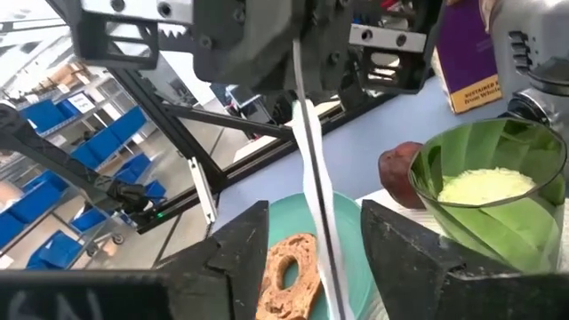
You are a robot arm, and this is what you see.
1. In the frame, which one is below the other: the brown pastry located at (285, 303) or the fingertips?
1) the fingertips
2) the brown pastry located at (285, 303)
2
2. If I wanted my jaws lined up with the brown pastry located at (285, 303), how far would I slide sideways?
Left by 0.4 in.
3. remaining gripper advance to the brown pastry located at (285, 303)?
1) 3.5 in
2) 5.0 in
2
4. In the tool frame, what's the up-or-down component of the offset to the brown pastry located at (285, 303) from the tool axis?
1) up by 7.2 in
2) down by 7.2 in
2
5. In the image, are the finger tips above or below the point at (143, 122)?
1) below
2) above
1
